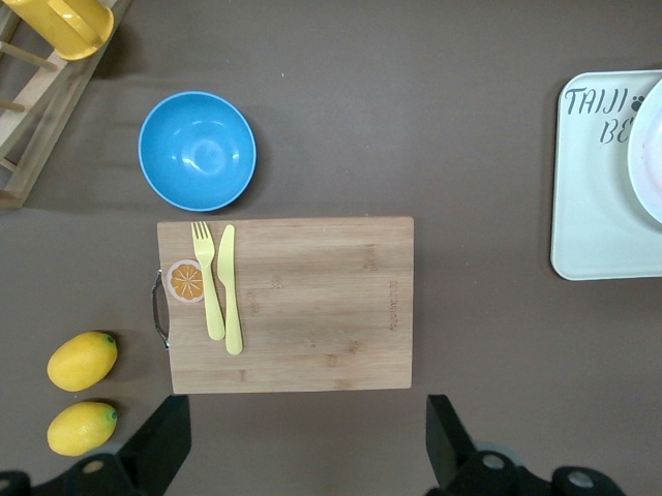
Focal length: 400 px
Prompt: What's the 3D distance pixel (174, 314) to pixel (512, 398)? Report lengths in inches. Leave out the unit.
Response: 19.2

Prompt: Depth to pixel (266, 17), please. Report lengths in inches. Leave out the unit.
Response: 19.1

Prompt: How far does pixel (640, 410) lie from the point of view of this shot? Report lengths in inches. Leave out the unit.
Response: 22.6

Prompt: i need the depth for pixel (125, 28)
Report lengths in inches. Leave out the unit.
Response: 19.1

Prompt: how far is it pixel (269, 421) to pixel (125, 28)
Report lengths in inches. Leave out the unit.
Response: 21.6

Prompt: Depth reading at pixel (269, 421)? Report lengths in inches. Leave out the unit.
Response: 22.5

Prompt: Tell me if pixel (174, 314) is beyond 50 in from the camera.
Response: no

